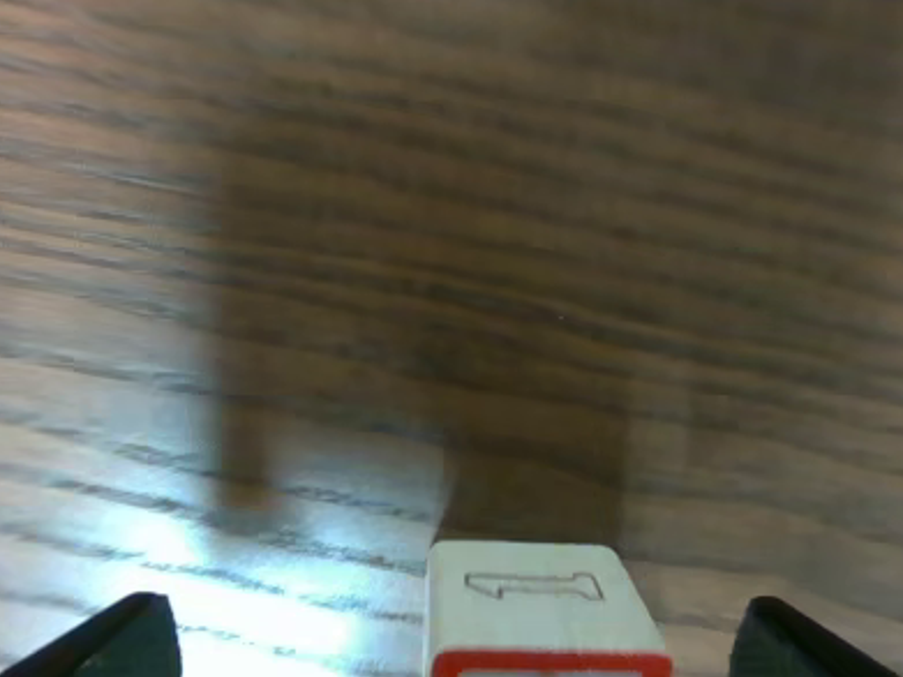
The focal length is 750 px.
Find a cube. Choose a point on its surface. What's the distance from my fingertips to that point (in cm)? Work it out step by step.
Where the fingertips would meet: pixel (441, 633), depth ≈ 9.5 cm
Cube: pixel (548, 666), depth ≈ 8.8 cm
Forward = object depth − fingertip depth = 8.8 − 9.5 = -0.7 cm
Right of the fingertips ≈ 1.3 cm
Down from the fingertips ≈ 0.1 cm
Straight-line distance = √(forward² + right² + down²) = √((-0.7)² + 1.3² + 0.1²) = 1.5 cm
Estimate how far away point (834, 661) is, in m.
0.073
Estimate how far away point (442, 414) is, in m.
0.114
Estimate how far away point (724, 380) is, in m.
0.114
